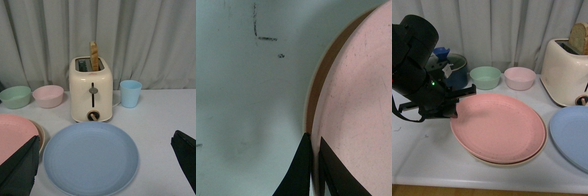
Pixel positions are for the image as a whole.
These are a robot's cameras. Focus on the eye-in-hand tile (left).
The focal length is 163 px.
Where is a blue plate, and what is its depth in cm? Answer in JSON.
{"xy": [90, 157], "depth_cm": 40.3}
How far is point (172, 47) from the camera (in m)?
0.598
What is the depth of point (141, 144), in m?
0.441
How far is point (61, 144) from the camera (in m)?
0.433
